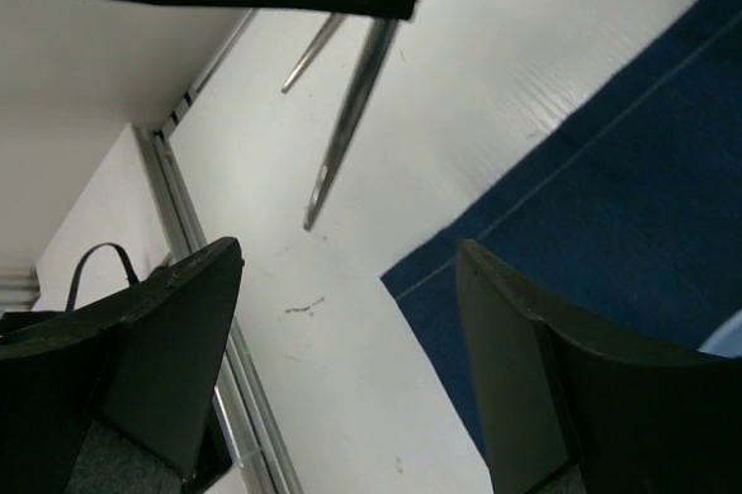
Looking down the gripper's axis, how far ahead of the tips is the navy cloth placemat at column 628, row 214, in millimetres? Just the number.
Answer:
66
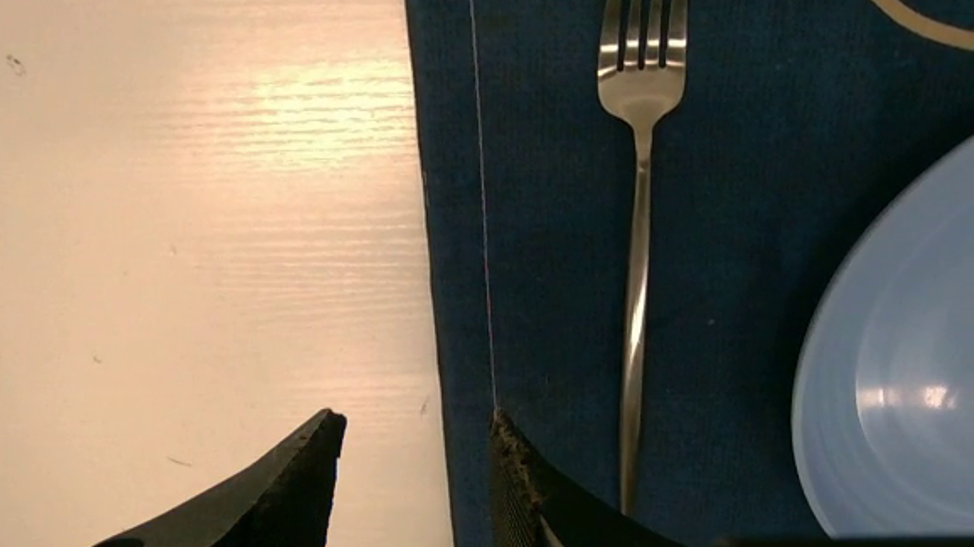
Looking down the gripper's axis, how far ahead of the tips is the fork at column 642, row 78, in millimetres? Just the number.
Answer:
116
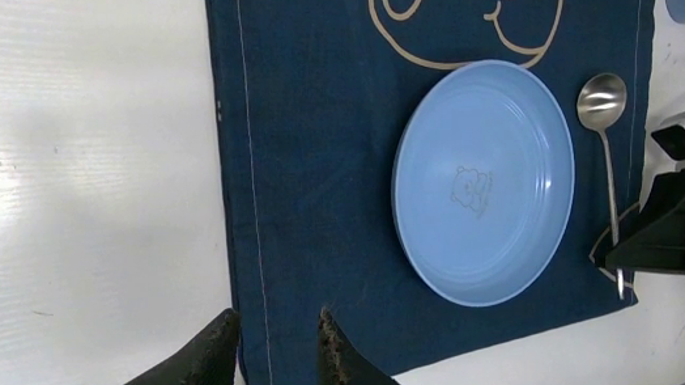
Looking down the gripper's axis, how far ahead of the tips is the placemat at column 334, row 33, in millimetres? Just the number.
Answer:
275
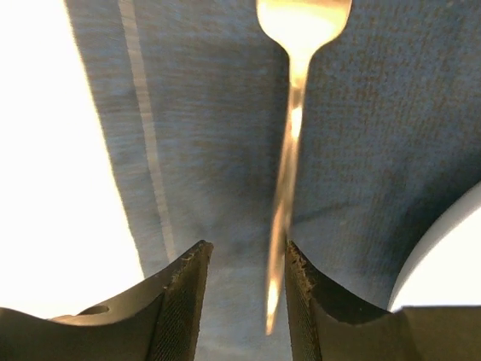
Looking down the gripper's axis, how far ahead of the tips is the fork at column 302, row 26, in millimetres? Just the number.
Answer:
23
